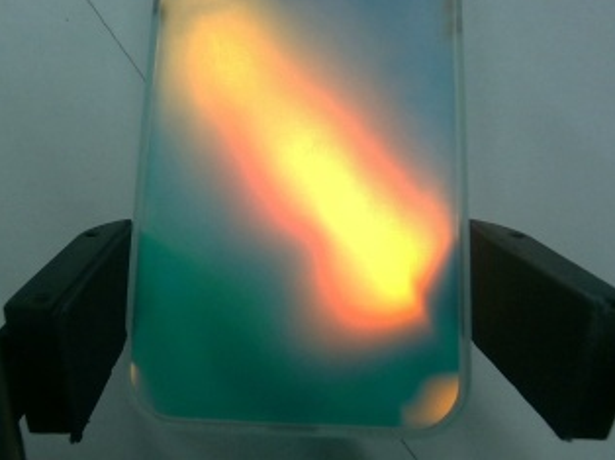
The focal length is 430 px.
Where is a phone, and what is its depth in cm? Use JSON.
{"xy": [298, 327], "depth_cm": 8.0}
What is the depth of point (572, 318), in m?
0.07
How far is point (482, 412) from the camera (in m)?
0.11
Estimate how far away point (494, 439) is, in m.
0.11
